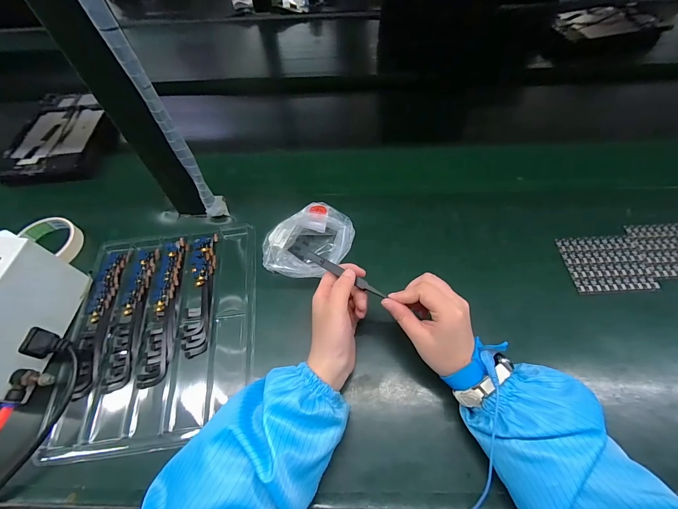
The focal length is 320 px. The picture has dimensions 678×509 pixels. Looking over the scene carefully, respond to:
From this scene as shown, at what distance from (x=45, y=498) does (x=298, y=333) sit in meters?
0.29

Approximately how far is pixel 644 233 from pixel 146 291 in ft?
2.22

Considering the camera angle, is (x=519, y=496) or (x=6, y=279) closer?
(x=519, y=496)

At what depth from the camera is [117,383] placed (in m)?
0.36

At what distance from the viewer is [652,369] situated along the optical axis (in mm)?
348

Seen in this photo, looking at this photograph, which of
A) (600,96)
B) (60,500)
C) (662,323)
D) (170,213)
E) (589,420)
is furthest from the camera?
(600,96)

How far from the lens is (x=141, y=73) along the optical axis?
312 millimetres

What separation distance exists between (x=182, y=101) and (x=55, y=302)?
0.51 metres

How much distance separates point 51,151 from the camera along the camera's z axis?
567mm

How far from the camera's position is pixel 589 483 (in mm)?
256

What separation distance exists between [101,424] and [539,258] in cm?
56.3

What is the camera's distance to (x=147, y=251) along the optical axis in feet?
1.49

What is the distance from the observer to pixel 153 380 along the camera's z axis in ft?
1.20

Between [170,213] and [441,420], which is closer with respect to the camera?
[441,420]

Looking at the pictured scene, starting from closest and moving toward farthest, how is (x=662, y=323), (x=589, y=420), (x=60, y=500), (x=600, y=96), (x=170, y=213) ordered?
(x=589, y=420)
(x=60, y=500)
(x=662, y=323)
(x=170, y=213)
(x=600, y=96)

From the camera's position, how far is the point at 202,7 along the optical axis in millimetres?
1135

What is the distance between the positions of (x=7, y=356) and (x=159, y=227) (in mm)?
220

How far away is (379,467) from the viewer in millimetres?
317

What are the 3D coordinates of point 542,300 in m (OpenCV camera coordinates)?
(0.256, 0.058, 0.399)

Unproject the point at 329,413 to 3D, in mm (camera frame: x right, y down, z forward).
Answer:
(-8, 142, 285)

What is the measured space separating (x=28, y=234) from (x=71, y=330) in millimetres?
186

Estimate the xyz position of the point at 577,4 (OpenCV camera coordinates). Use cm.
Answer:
(61.0, -64.0, 81.1)

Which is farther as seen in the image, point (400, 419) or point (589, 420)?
point (400, 419)
